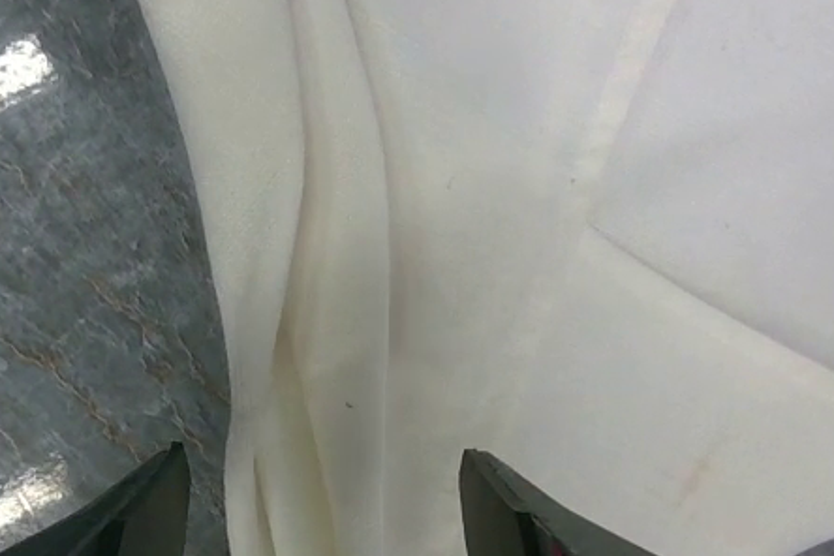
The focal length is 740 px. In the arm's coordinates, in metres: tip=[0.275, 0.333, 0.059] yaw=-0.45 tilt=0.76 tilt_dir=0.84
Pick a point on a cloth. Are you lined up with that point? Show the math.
Cloth: pixel (568, 186)
Going straight down, the gripper lands at: (296, 438)
Offset right in the image ≈ 0.076 m
Offset up in the image ≈ 0.060 m
Image right, in the arm's axes = (cos(yaw), sin(yaw)) = (cos(-0.45), sin(-0.45)) = (0.900, -0.435)
Image up, in the arm's axes = (-sin(yaw), cos(yaw)) = (0.435, 0.900)
Move = offset right × image right + offset up × image up = 0.076 × (0.900, -0.435) + 0.060 × (0.435, 0.900) = (0.095, 0.021) m
Target = tip + move = (0.275, 0.333) + (0.095, 0.021) = (0.370, 0.354) m
Distance to move = √(0.095² + 0.021²) = 0.097 m
Lined up (within 0.02 m)? 0.097 ≥ 0.02, so no
